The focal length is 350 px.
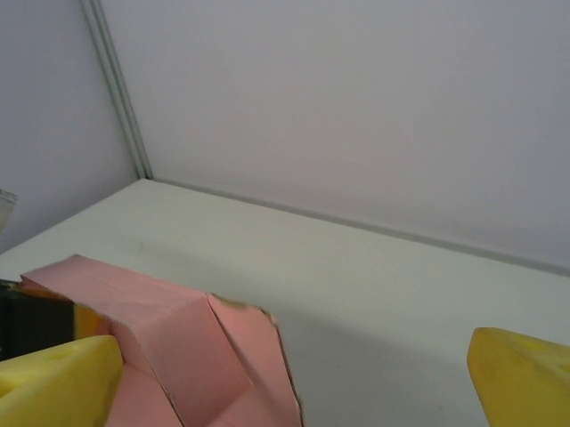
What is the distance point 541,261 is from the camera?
0.495 meters

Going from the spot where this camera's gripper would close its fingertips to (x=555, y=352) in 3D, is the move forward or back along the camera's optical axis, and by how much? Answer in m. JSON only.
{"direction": "back", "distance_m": 0.019}

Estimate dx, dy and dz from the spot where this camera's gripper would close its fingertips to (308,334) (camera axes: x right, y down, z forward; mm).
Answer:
(25, 114, 335)

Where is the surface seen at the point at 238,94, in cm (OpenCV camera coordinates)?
(-8.7, -21.1, 61.8)

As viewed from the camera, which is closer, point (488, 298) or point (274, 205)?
point (488, 298)

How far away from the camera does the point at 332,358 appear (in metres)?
0.398

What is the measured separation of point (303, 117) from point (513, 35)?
300mm

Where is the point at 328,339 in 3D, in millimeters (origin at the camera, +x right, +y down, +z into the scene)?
(50, 153, 420)

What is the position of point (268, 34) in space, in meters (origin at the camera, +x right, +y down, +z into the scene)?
(-0.029, -0.277, 0.535)

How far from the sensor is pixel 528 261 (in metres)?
0.502

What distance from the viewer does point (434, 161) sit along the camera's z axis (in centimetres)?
50.9

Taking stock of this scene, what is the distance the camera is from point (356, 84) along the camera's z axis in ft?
1.668

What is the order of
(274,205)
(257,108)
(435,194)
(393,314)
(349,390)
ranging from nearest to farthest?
(349,390) < (393,314) < (435,194) < (257,108) < (274,205)

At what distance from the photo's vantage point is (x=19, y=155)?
24.28 inches

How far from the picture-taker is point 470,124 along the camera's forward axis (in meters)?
0.461

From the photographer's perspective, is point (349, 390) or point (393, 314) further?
point (393, 314)

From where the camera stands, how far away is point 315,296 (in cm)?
48.1

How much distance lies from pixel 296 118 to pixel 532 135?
1.101 ft

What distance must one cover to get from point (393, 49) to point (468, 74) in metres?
0.102

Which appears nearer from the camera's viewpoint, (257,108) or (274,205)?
(257,108)

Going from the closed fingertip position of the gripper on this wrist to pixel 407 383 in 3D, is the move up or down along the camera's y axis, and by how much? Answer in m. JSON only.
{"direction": "down", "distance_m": 0.145}

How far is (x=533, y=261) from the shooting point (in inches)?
19.69

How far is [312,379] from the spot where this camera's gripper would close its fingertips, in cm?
32.1

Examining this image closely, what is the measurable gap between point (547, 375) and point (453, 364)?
366mm

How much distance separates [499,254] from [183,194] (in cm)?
60.7

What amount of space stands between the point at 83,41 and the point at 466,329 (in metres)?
0.815

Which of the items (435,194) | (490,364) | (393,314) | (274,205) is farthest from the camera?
(274,205)
